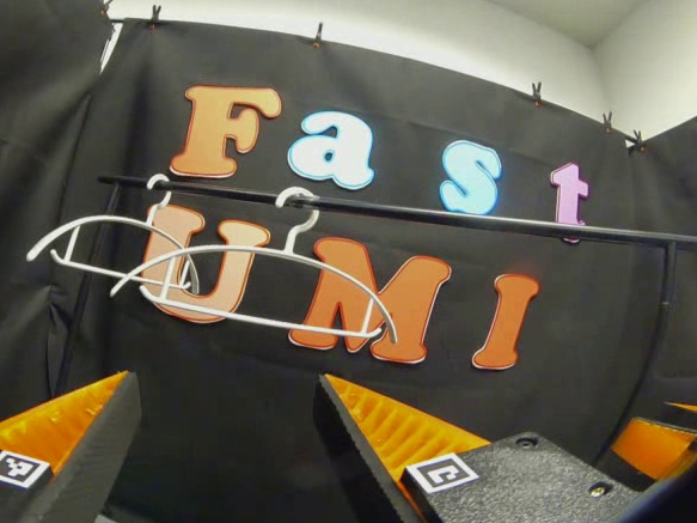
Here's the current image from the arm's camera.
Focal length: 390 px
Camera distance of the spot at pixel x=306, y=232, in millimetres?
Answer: About 895 millimetres from the camera.
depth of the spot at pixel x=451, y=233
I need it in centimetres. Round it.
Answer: Estimated at 93 centimetres.
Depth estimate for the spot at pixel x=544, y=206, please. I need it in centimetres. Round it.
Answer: 102 centimetres, roughly.
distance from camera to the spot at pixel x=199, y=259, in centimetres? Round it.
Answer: 89 centimetres, roughly.
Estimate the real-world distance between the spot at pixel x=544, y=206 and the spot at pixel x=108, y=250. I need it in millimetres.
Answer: That's roughly 1241 millimetres.
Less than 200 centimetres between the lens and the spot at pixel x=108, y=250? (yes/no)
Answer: Yes
